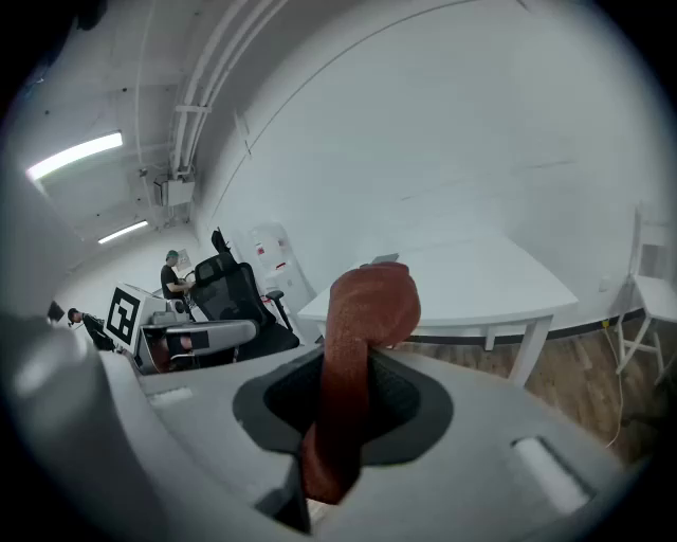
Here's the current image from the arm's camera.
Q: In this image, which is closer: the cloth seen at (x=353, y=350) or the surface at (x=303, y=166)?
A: the cloth seen at (x=353, y=350)
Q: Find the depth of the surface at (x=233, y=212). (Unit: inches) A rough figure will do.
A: 79 inches
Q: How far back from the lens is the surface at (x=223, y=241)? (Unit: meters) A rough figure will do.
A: 2.08 meters
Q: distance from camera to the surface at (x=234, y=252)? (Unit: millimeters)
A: 2365 millimeters
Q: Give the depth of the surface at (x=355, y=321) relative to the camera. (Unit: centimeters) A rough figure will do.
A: 10 centimeters
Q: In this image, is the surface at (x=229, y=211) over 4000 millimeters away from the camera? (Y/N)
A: N
